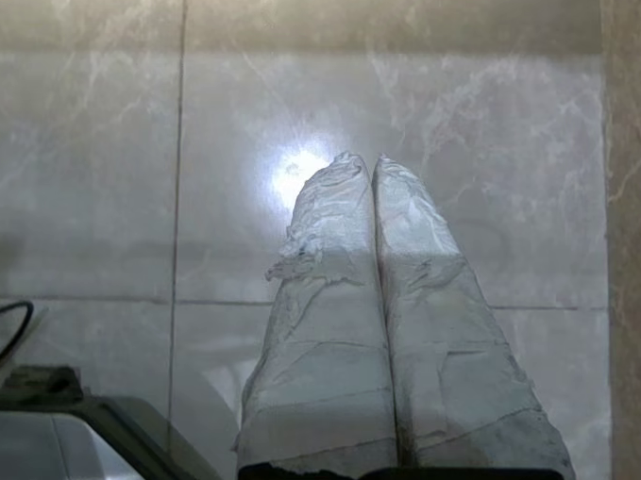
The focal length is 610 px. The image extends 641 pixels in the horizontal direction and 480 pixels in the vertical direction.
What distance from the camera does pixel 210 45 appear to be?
2.490 ft

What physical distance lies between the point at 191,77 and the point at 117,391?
40.0 cm

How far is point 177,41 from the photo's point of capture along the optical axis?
2.490 feet

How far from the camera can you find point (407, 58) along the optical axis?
0.762 metres

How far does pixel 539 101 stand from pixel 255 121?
1.185ft

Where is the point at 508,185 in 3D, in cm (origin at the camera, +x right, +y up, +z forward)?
(23.4, 6.9, 75.9)

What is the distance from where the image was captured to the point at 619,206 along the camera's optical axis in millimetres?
724

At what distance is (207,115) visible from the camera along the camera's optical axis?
2.479 ft

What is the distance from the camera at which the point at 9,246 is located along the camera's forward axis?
0.747 metres

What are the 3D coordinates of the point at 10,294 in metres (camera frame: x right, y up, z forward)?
(-0.383, -0.067, 0.745)

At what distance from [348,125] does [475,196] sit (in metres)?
0.181

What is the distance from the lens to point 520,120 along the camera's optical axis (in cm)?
76.2

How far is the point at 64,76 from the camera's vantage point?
0.755 m

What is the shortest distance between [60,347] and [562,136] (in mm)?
677

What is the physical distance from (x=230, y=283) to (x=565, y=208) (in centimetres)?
42.8

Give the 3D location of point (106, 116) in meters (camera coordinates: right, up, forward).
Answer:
(-0.271, 0.156, 0.754)

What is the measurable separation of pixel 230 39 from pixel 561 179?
454mm

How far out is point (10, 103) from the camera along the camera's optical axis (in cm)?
75.3
